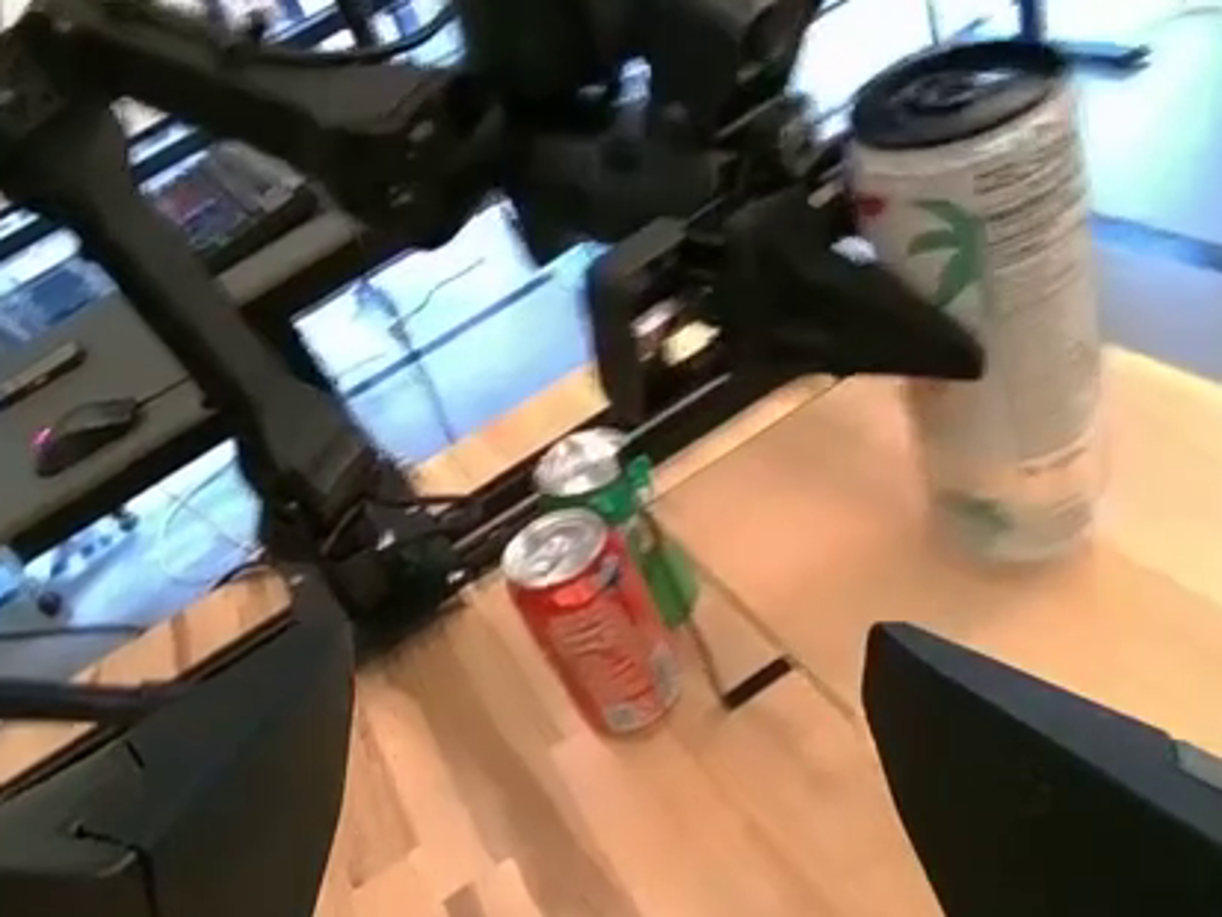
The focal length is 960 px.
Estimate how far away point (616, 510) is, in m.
0.520
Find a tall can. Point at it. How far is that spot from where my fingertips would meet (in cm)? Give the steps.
Where the fingertips would meet: at (636, 653), depth ≈ 10.9 cm
Tall can: at (969, 146), depth ≈ 23.9 cm
Ahead = object depth − fingertip depth = 23.9 − 10.9 = 13.0 cm
Right of the fingertips ≈ 9.6 cm
Down from the fingertips ≈ -10.5 cm
Distance = √(ahead² + right² + down²) = √(13.0² + 9.6² + (-10.5)²) = 19.3 cm
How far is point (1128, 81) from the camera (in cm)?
261.5
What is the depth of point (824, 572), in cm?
37.2
